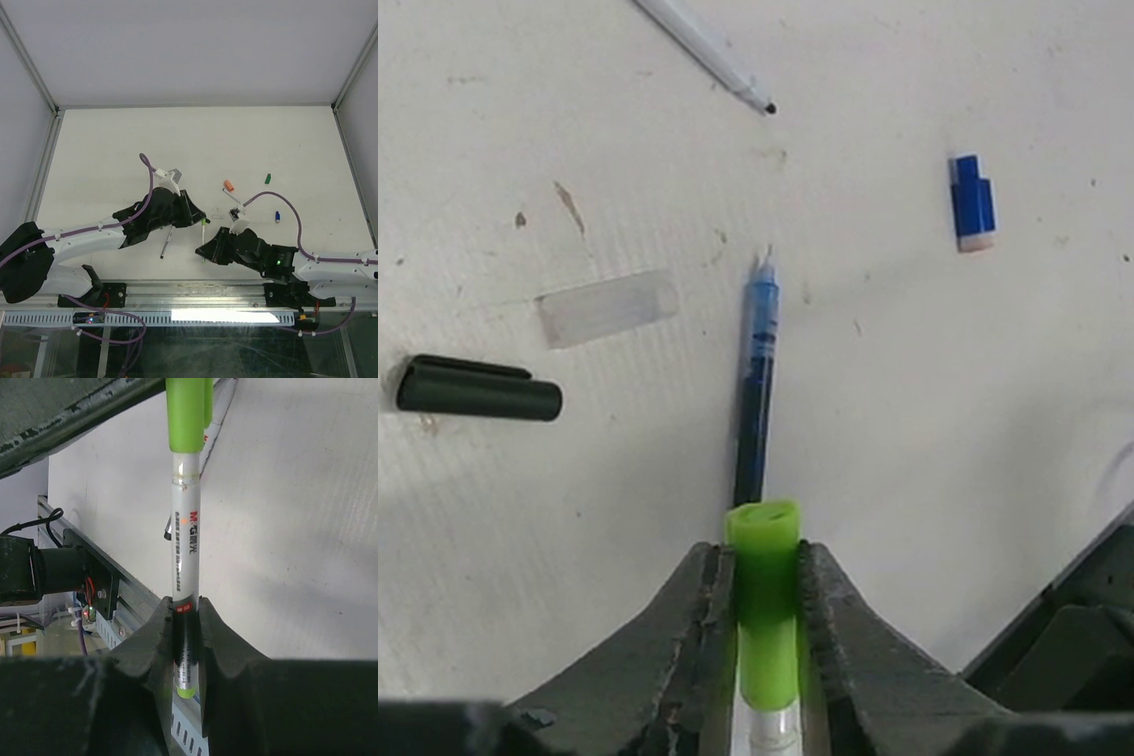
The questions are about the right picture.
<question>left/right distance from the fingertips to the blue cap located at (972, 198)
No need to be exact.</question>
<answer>9 centimetres right</answer>
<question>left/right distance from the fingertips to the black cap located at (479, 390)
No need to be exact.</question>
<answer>7 centimetres left</answer>
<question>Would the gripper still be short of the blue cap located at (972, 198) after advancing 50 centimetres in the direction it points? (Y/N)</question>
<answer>N</answer>
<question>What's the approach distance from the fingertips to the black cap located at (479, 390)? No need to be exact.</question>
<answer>6 centimetres</answer>
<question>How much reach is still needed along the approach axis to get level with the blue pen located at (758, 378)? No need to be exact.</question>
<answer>12 centimetres</answer>
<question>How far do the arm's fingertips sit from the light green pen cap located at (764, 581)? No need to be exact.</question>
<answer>1 centimetre</answer>
